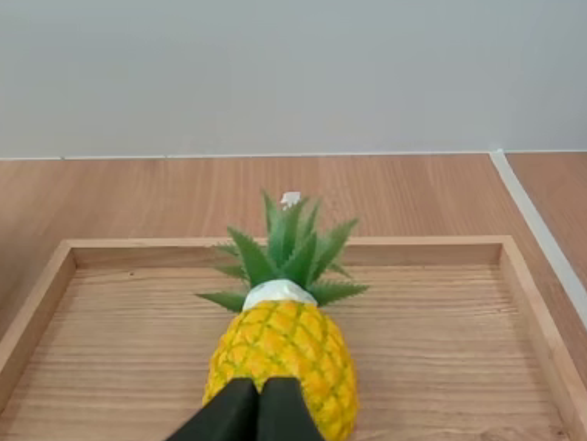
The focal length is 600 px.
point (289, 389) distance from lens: 4.3 in
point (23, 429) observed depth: 10.2 in
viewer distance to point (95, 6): 16.6 in
